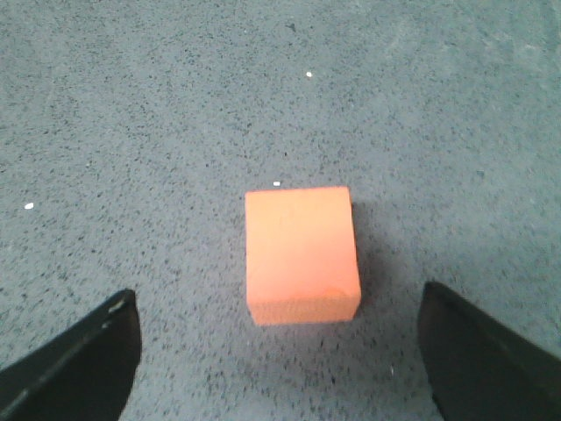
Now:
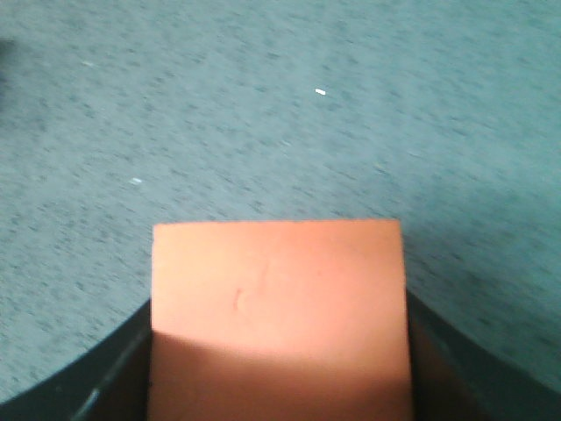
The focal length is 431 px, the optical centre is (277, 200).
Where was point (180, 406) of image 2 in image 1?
on the gripper
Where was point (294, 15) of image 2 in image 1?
[26, 76]
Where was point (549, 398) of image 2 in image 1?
on the gripper
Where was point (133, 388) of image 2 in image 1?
on the gripper
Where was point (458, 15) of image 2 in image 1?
[142, 64]
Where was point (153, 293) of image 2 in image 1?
moved
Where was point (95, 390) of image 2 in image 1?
on the gripper
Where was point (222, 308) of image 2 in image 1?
moved
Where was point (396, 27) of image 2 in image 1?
[100, 76]
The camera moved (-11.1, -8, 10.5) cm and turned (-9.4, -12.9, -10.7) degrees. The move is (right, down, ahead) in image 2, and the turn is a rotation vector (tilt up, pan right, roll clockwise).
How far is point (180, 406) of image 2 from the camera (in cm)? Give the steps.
In image 1: it moves with the camera, so can't triangulate
Depth ≈ 6.4 cm
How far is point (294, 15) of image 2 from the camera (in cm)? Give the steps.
In image 1: (26, 76)
Lens distortion: small
Without the rotation = (26, 76) rotated by (9.4, 12.9, 10.7) degrees = (162, -25)
Parallax in x = 162 - 294 = -132 px
Pixels from centre = 162 - 277 = -115 px
Depth = (focal length · move right - pixels from centre · move ahead) / parallax = (431 · (-11.1) - (-115) · 10.5) / (-132) = (-4784.1 - (-1207.5)) / (-132) = -3576.6 / (-132) = 27.1 cm
